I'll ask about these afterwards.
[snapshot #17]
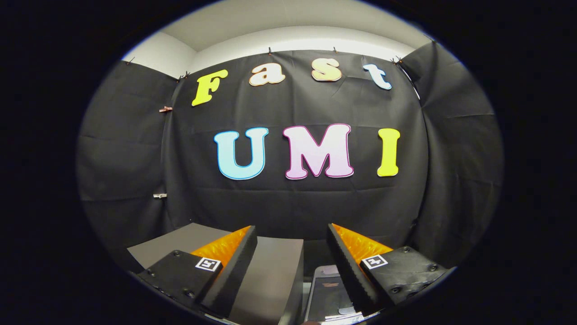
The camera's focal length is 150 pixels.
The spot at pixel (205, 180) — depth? 80.2 centimeters
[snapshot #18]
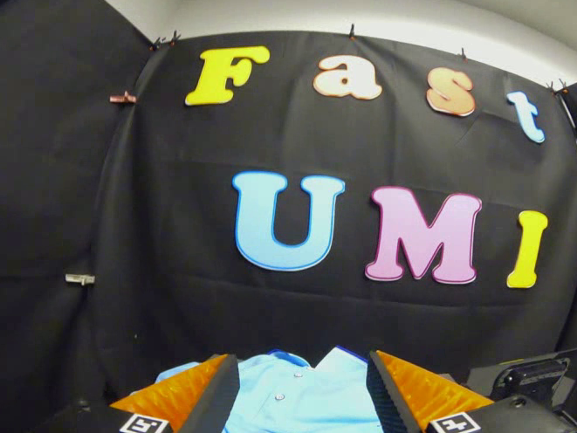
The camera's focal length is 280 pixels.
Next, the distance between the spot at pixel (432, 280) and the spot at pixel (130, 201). 103.6 centimeters
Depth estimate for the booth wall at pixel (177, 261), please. 83.3 centimeters
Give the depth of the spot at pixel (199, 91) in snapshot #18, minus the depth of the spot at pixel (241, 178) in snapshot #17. 12.8 centimeters
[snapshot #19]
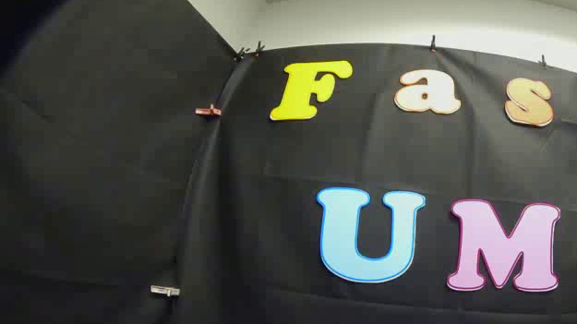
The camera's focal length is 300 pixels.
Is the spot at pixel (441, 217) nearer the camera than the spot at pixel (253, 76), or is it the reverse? the spot at pixel (441, 217)
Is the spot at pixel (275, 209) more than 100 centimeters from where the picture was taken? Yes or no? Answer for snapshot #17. no
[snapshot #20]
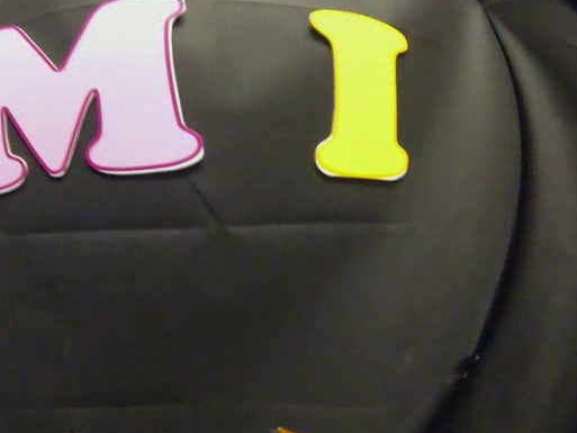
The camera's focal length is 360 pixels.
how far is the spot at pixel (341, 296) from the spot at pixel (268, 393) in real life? 23.0 centimeters
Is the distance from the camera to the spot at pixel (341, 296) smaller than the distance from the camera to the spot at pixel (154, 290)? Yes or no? no
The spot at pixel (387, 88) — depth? 55.9 centimeters
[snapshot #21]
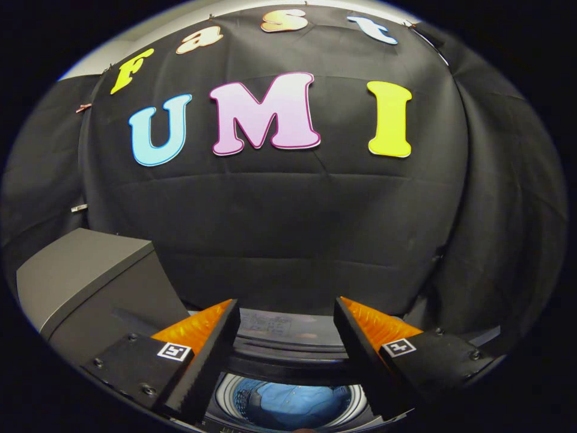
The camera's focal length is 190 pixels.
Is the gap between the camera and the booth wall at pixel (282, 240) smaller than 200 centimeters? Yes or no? yes
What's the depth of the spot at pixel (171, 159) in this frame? 62.6 centimeters
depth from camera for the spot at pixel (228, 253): 74.6 centimeters
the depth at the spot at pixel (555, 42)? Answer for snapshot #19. 93.6 centimeters
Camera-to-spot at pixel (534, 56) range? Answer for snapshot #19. 93.3 centimeters
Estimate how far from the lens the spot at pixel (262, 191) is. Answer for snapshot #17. 77.5 centimeters
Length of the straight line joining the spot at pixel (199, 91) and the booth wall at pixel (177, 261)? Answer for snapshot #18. 69.4 centimeters
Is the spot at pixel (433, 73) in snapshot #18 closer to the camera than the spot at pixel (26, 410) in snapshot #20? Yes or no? no
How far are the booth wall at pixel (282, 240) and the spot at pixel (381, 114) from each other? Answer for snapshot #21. 63.1 centimeters
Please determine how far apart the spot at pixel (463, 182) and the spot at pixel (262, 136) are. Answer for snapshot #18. 67.5 centimeters
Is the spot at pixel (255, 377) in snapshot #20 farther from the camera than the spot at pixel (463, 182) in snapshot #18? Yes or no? no
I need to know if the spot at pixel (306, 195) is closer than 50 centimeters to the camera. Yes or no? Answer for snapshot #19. no
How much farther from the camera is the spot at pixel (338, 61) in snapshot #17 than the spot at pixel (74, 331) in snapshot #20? 27.8 centimeters
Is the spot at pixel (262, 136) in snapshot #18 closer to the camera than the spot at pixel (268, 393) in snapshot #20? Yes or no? no
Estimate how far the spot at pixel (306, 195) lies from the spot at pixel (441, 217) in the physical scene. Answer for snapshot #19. 43.8 centimeters
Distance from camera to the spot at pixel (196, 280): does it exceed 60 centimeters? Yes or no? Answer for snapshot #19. yes
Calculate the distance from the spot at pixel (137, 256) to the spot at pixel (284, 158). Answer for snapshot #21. 51.9 centimeters
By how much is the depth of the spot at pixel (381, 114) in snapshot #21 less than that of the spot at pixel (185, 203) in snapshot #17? 31.5 centimeters
